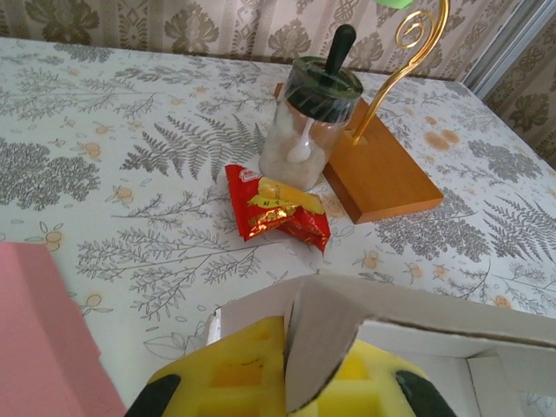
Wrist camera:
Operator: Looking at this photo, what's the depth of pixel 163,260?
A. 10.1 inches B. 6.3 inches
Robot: A.
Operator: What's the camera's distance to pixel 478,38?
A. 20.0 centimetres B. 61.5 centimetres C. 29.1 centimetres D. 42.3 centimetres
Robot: B.
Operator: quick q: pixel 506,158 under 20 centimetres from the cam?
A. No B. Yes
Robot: A.
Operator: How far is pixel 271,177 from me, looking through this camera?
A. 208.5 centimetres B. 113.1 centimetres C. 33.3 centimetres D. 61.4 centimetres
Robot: C.
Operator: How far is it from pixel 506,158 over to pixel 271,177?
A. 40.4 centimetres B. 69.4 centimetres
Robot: A.
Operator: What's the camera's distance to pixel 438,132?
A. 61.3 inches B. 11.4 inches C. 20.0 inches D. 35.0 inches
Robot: C.
